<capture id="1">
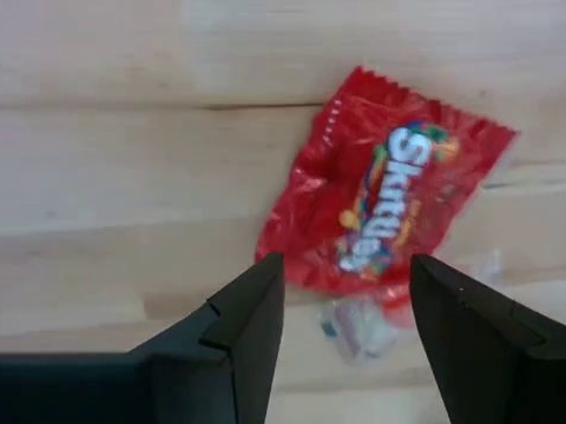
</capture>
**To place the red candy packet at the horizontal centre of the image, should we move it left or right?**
left

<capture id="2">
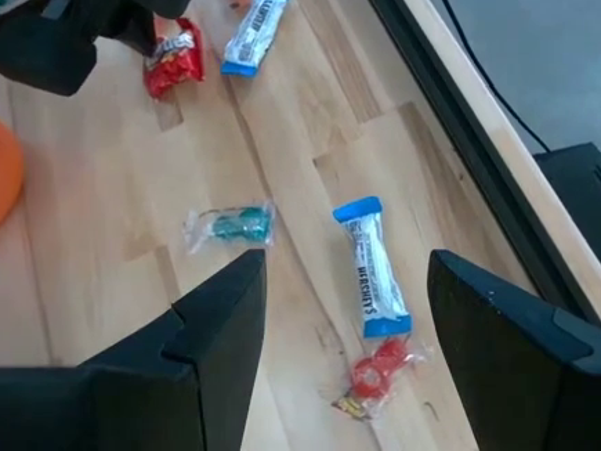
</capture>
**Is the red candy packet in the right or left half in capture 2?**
left

